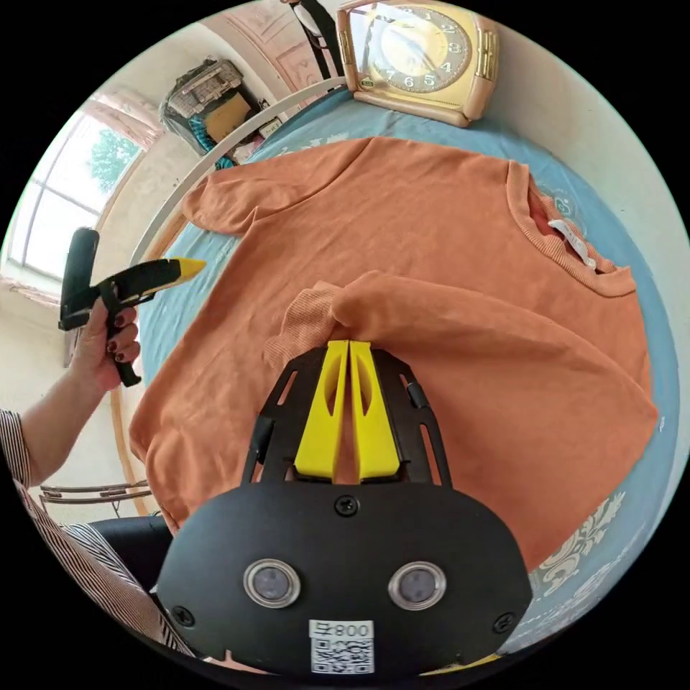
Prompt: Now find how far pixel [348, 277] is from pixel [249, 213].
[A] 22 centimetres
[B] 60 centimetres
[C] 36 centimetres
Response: A

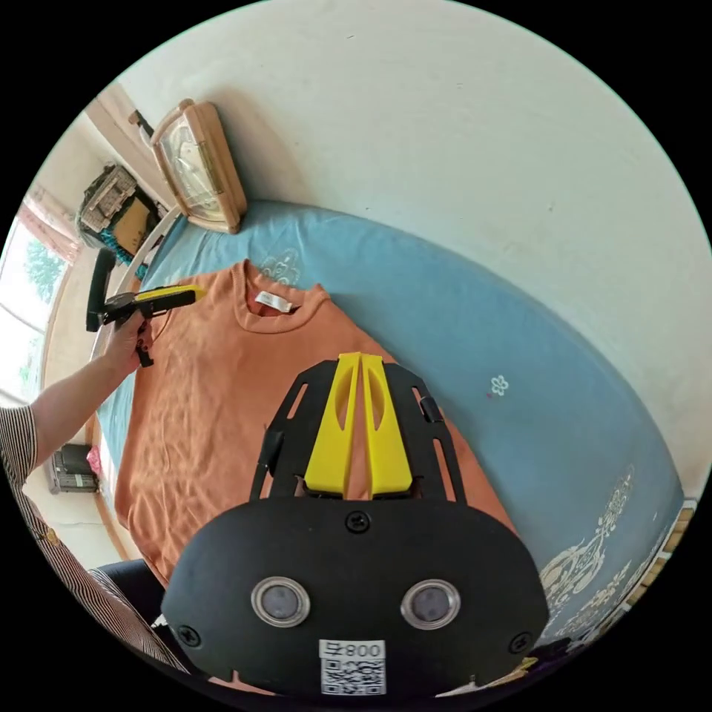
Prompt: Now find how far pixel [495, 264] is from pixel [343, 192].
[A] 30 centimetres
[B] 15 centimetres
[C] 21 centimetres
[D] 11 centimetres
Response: A

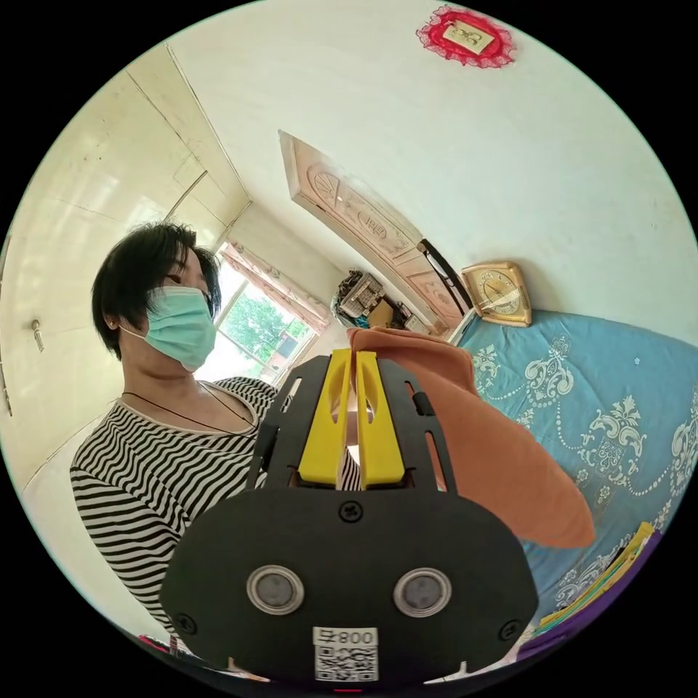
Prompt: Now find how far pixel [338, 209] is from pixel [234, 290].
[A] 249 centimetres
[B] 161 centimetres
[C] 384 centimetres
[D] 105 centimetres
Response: A

